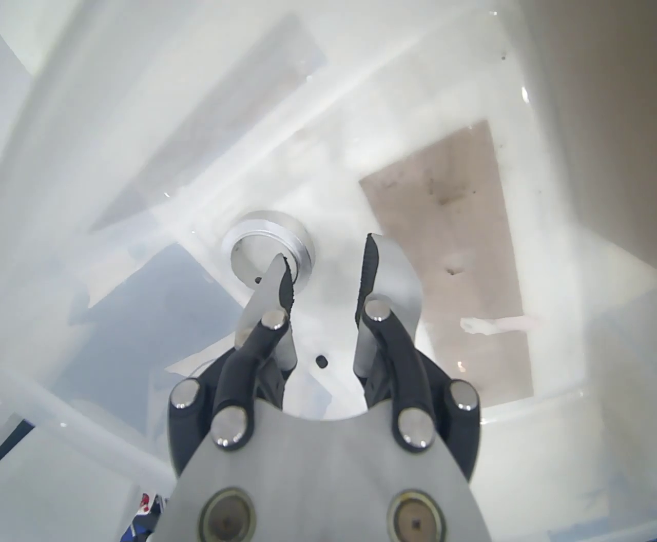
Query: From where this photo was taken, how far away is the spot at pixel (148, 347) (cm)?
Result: 19.5 centimetres
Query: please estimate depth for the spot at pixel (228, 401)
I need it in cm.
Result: 6.1 centimetres
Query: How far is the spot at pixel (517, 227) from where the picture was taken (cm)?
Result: 12.1 centimetres
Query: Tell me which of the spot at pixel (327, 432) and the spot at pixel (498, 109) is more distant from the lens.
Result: the spot at pixel (498, 109)
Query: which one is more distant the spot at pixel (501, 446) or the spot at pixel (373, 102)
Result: the spot at pixel (501, 446)
